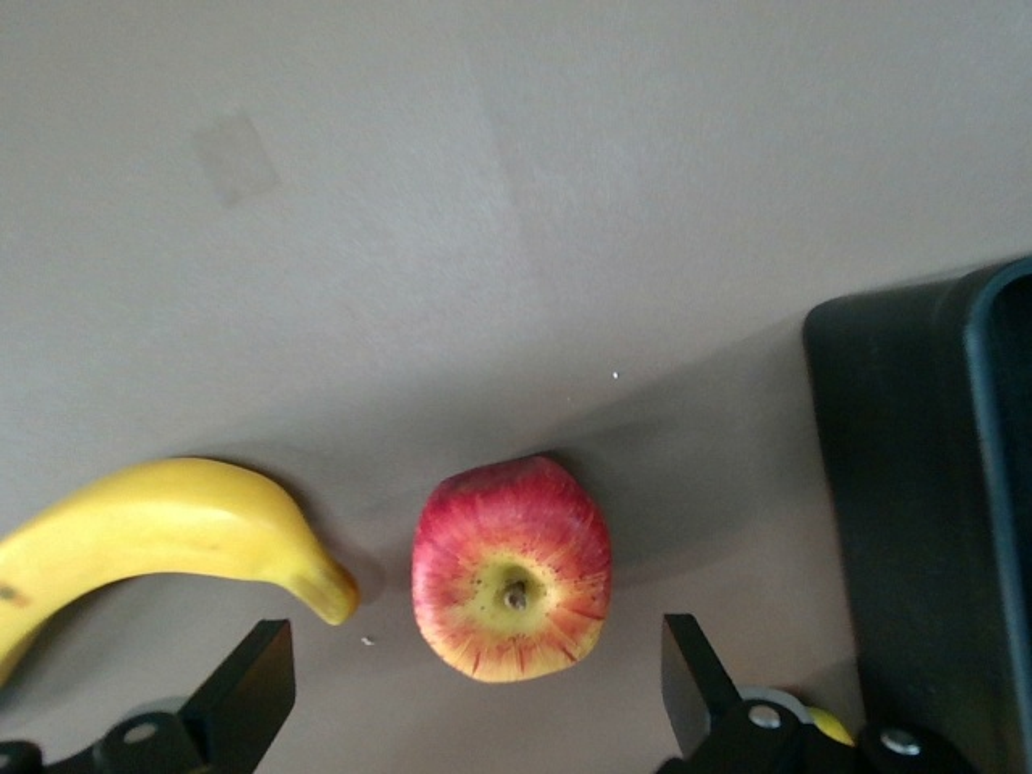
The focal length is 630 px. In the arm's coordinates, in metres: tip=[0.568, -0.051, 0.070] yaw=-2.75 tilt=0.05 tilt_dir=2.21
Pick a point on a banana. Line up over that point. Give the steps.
Banana: at (184, 515)
Where the gripper would land: (485, 593)
Error right in the picture ≈ -0.101 m
Error up in the picture ≈ 0.017 m
Picture right, in the arm's axes = (cos(yaw), sin(yaw)) = (cos(-2.75), sin(-2.75)) = (-0.924, -0.382)
Picture up, in the arm's axes = (-sin(yaw), cos(yaw)) = (0.382, -0.924)
Move = error right × picture right + error up × picture up = -0.101 × (-0.924, -0.382) + 0.017 × (0.382, -0.924) = (0.100, 0.023) m
Target = tip + move = (0.568, -0.051) + (0.100, 0.023) = (0.668, -0.028) m
Distance to move = √(0.100² + 0.023²) = 0.103 m
Already lined up (within 0.02 m)? 0.103 ≥ 0.02, so no
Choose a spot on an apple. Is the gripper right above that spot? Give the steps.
Apple: at (510, 552)
Where the gripper would land: (485, 593)
Error right in the picture ≈ 0.008 m
Error up in the picture ≈ 0.013 m
Picture right, in the arm's axes = (cos(yaw), sin(yaw)) = (cos(-2.75), sin(-2.75)) = (-0.924, -0.382)
Picture up, in the arm's axes = (-sin(yaw), cos(yaw)) = (0.382, -0.924)
Move = error right × picture right + error up × picture up = 0.008 × (-0.924, -0.382) + 0.013 × (0.382, -0.924) = (-0.002, -0.015) m
Target = tip + move = (0.568, -0.051) + (-0.002, -0.015) = (0.566, -0.066) m
Distance to move = √((-0.002)² + (-0.015)²) = 0.015 m
Lined up (within 0.02 m)? 0.015 < 0.02, so yes
